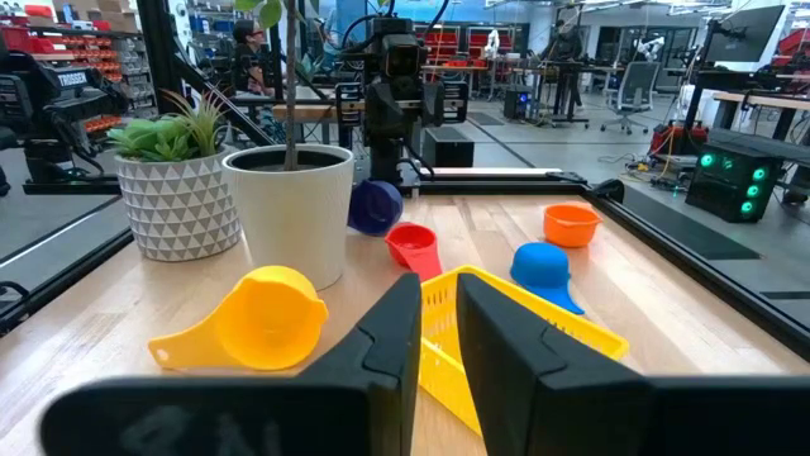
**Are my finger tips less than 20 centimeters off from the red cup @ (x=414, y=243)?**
Nope

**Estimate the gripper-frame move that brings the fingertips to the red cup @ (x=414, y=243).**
0.2 centimeters left, 14.9 centimeters down and 38.7 centimeters forward

